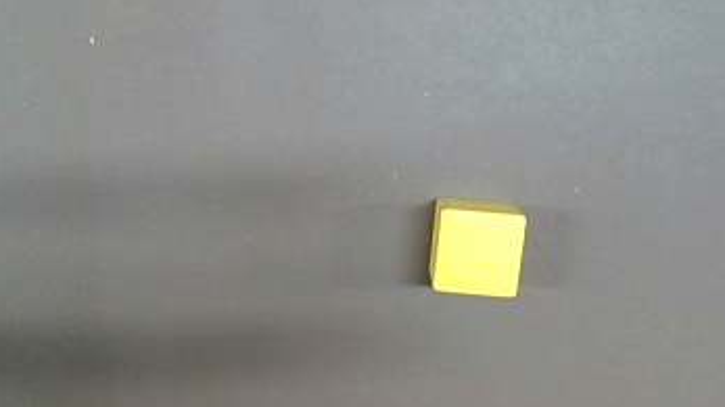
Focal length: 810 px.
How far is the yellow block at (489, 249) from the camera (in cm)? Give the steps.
Real size ≈ 5.7 cm
Edge pixels: (430, 244), (525, 253)
Size in pixels = √((525 − 430)² + (253 − 244)²) = 95 px
Depth = focal length × real size ÷ size in pixels = 810 × 5.7 ÷ 95 = 48.6 cm
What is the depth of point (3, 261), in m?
0.520
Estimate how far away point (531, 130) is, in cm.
50.2
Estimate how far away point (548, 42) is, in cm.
48.8
